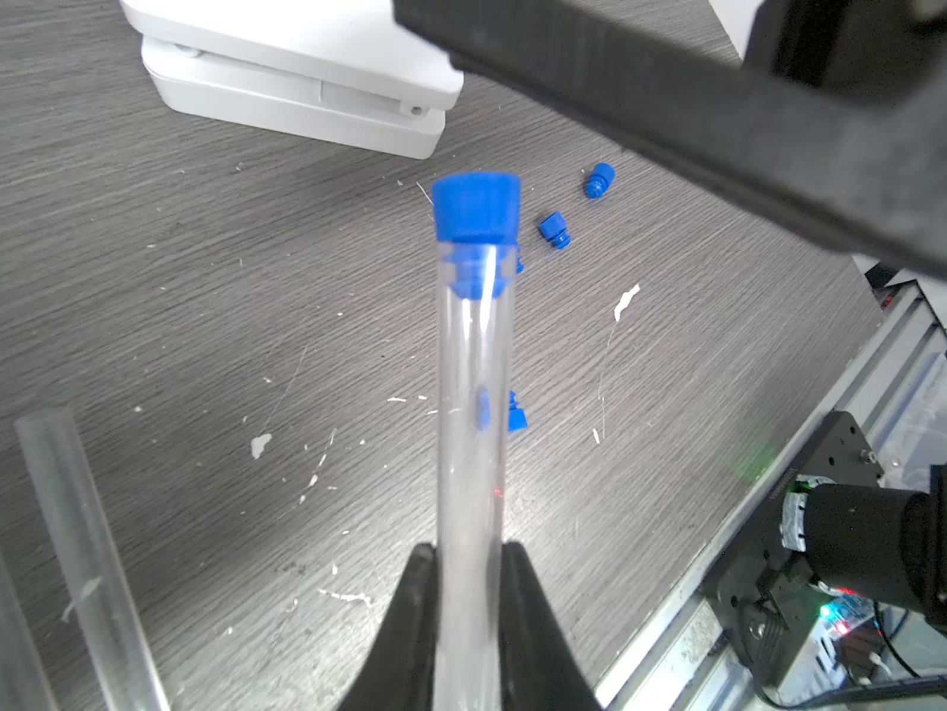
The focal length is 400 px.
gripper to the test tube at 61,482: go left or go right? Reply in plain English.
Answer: Measured against the claw, the test tube at 61,482 lies left.
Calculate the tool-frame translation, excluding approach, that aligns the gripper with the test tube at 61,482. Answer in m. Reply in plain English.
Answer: In gripper coordinates, pointing the fingers straight at the test tube at 61,482 calls for a shift of 0.153 m to the left and 0.026 m down.
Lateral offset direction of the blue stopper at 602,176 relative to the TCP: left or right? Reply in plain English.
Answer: With respect to the fingers, the blue stopper at 602,176 is located on the right.
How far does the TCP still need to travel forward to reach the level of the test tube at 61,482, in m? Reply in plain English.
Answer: Depth-wise, along the approach, the test tube at 61,482 lies in front of the fingers by 0.053 m.
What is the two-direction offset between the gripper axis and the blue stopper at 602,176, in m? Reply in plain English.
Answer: Aligning the claw with the blue stopper at 602,176 in the gripper frame takes 0.105 m to the right and 0.061 m up.
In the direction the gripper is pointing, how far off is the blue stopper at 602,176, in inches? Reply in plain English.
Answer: Counting only the direction the gripper points, the blue stopper at 602,176 is ahead of the jaw tips by 9.5 in.
